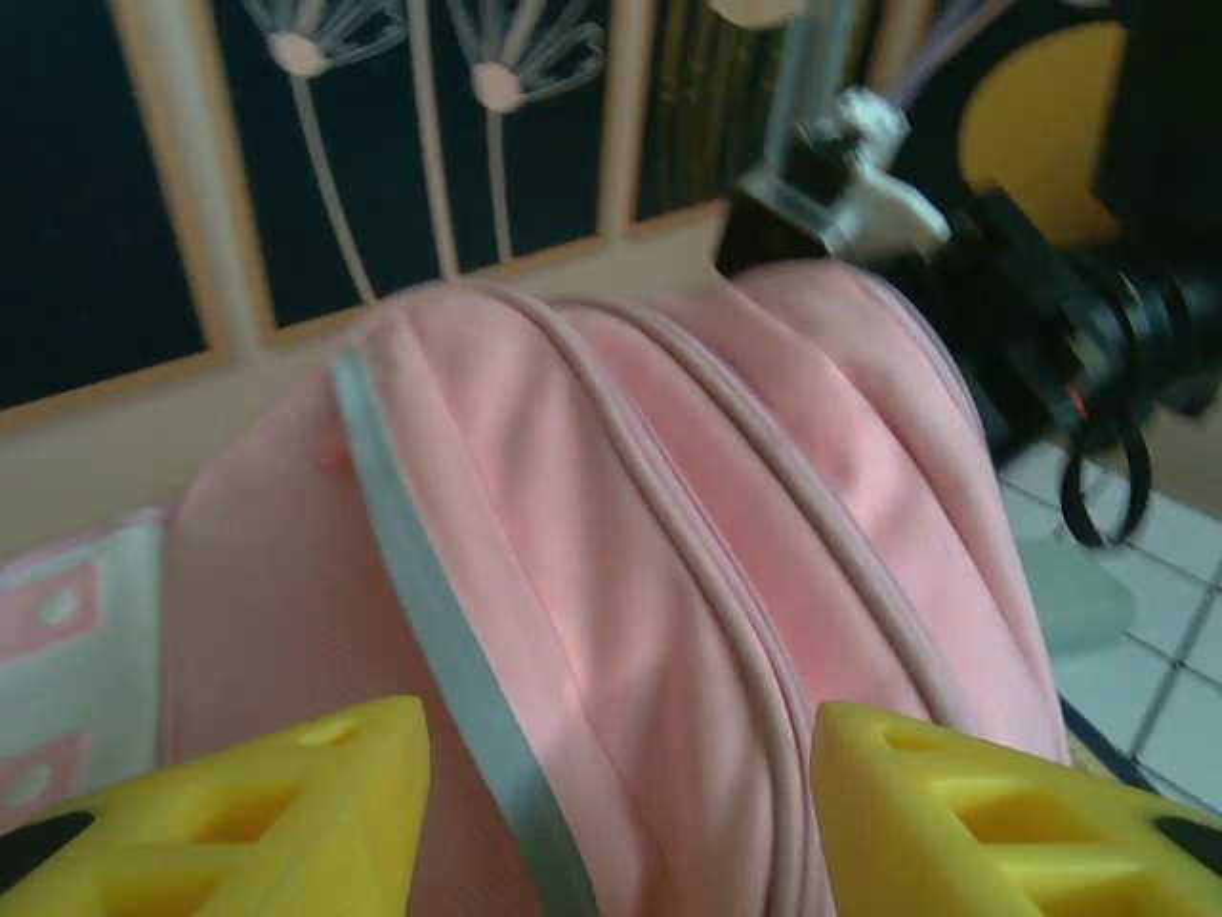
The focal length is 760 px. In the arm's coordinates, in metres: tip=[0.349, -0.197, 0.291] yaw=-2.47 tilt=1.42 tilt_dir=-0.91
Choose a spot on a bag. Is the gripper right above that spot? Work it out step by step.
Bag: at (631, 533)
Going straight down, the gripper lands at: (600, 886)
Offset right in the image ≈ 0.003 m
Offset up in the image ≈ 0.051 m
Image right, in the arm's axes = (cos(yaw), sin(yaw)) = (cos(-2.47), sin(-2.47)) = (-0.783, -0.622)
Image up, in the arm's axes = (-sin(yaw), cos(yaw)) = (0.622, -0.783)
Move = offset right × image right + offset up × image up = 0.003 × (-0.783, -0.622) + 0.051 × (0.622, -0.783) = (0.029, -0.042) m
New position = tip + move = (0.349, -0.197) + (0.029, -0.042) = (0.378, -0.239) m
Distance to move = √(0.029² + (-0.042)²) = 0.051 m
Lined up (within 0.02 m)? 0.051 ≥ 0.02, so no
